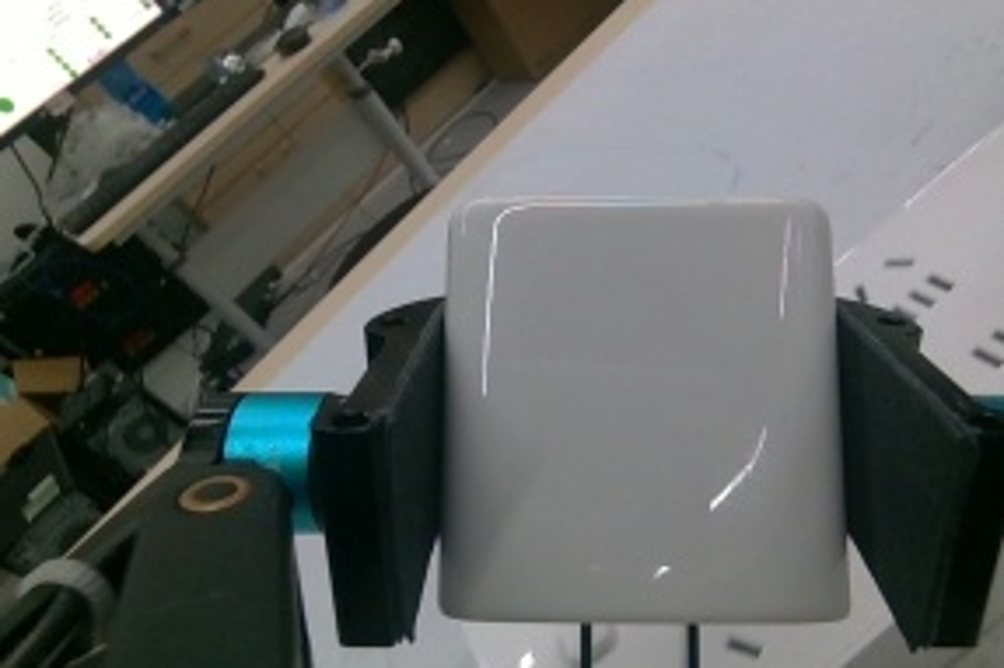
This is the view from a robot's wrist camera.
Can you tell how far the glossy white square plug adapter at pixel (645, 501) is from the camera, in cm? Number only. 7.7
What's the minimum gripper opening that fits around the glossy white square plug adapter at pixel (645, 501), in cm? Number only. 4.1
